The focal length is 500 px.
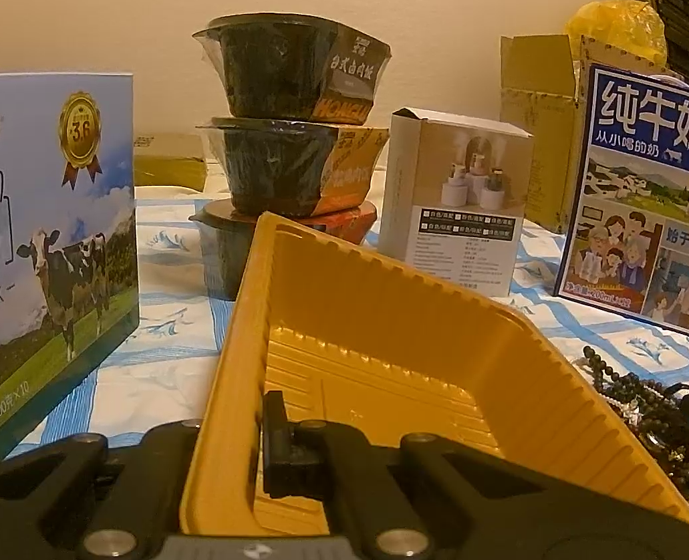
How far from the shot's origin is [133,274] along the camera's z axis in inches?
13.94

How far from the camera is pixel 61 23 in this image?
927mm

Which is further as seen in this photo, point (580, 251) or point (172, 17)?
point (172, 17)

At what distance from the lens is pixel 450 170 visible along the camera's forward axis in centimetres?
48.7

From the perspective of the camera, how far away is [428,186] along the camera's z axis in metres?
0.491

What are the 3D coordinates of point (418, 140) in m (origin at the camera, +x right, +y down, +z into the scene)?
(0.076, -0.137, 0.477)

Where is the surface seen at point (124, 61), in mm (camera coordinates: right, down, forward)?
(-505, -527, 1020)

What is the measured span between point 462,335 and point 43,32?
3.792 ft

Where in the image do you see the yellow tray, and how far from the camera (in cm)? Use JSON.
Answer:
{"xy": [405, 316], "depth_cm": 33.6}

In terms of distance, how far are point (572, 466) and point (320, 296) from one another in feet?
0.615

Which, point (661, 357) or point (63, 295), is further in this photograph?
point (661, 357)

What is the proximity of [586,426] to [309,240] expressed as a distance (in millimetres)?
198

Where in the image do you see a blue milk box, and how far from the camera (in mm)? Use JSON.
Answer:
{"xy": [665, 203], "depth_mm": 486}

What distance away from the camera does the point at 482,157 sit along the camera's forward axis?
1.593 feet

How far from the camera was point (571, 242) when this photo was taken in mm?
549

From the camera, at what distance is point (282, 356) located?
28.2cm

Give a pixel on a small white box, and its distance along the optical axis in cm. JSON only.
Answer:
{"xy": [458, 203], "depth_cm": 49.9}

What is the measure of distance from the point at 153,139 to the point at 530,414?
0.976 m

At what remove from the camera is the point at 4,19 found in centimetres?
86.6

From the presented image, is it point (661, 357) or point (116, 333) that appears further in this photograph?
point (661, 357)
